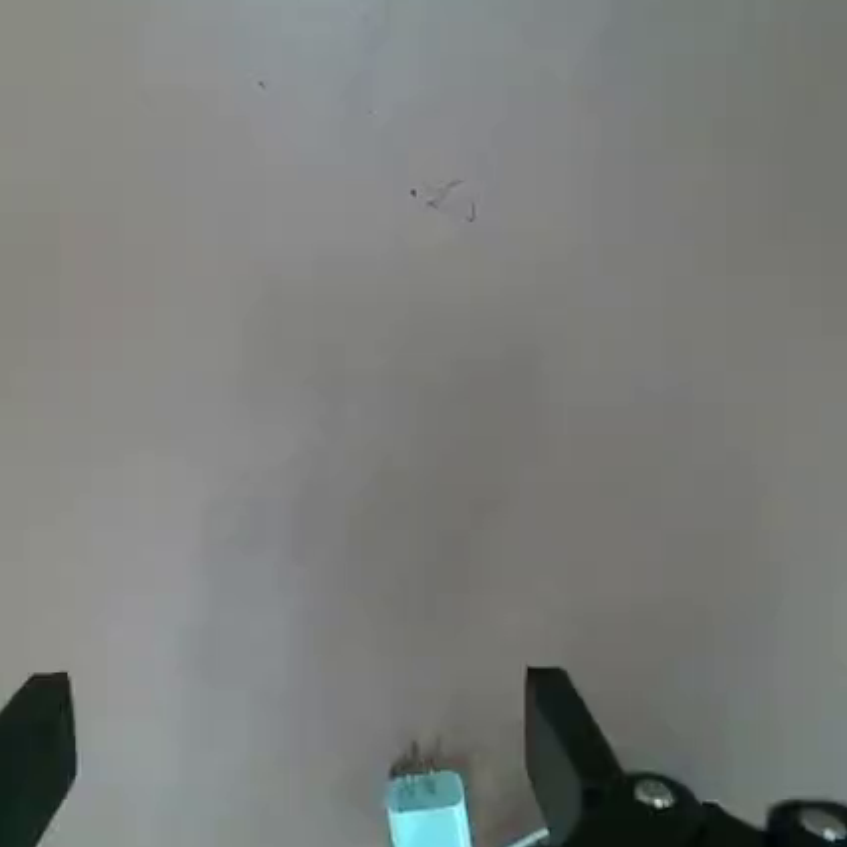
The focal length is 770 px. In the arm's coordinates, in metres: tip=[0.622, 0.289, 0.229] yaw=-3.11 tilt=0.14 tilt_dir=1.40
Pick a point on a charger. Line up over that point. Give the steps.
Charger: pixel (425, 824)
Where the gripper would land: (345, 401)
Gap right in the picture ≈ 0.042 m
Gap up in the picture ≈ -0.223 m
Picture right, in the arm's axes = (cos(yaw), sin(yaw)) = (cos(-3.11), sin(-3.11)) = (-1.000, -0.032)
Picture up, in the arm's axes = (-sin(yaw), cos(yaw)) = (0.032, -1.000)
Move = gap right * picture right + gap up * picture up = 0.042 * (-1.000, -0.032) + (-0.223) * (0.032, -1.000) = (-0.049, 0.222) m
New position = tip + move = (0.622, 0.289) + (-0.049, 0.222) = (0.573, 0.511) m
Distance to move = sqrt((-0.049)^2 + 0.222^2) = 0.227 m
Already lined up (within 0.02 m)? 0.227 >= 0.02, so no
